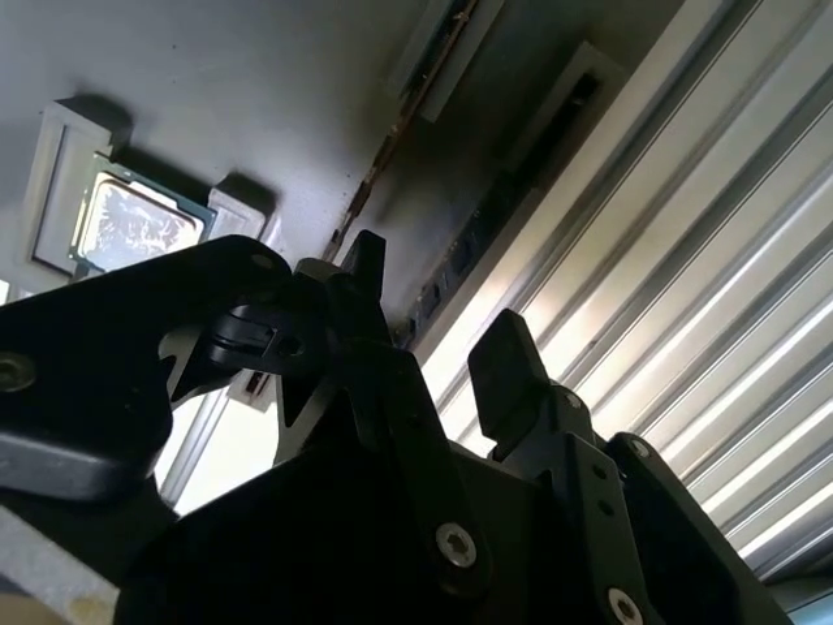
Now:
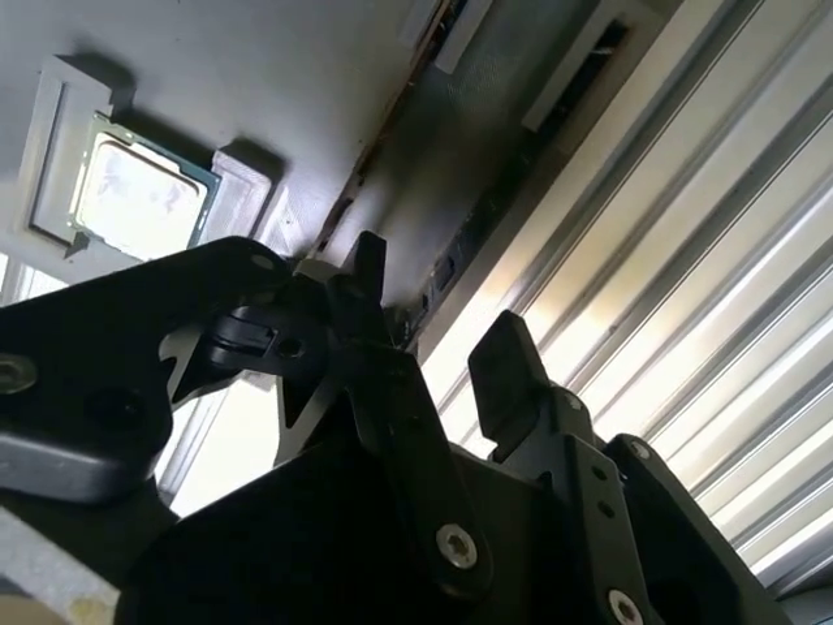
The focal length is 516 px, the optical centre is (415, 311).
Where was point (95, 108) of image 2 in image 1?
[95, 149]
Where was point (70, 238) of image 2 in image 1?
[72, 269]
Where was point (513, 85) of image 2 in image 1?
[494, 126]
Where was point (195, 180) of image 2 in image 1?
[192, 215]
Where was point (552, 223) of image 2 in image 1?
[532, 249]
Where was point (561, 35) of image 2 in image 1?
[538, 81]
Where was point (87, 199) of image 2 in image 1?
[88, 233]
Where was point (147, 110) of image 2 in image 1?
[145, 148]
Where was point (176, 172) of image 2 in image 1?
[173, 208]
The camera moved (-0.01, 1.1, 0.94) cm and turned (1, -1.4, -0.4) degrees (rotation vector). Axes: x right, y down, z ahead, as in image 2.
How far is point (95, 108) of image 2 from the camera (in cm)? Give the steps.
In image 1: (95, 149)
Lens distortion: small
With the camera's turn undone = (95, 149) rotated by (-1, 1.4, 0.4) degrees = (115, 159)
Disparity in y = 159 - 108 = 51 px
Pixels from centre = 159 - 311 = -152 px
Depth = (focal length · move down - pixels from centre · move ahead) / disparity = (516 · 1.1 - (-152) · 0.94) / 51 = (567.6 - (-142.88)) / 51 = 710.48 / 51 = 13.9 cm
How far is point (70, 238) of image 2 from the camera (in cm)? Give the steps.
In image 1: (72, 269)
Lens distortion: small
With the camera's turn undone = (72, 269) rotated by (-1, 1.4, 0.4) degrees = (91, 276)
Disparity in y = 276 - 238 = 38 px
Pixels from centre = 276 - 311 = -35 px
Depth = (focal length · move down - pixels from centre · move ahead) / disparity = (516 · 1.1 - (-35) · 0.94) / 38 = (567.6 - (-32.9)) / 38 = 600.5 / 38 = 15.8 cm
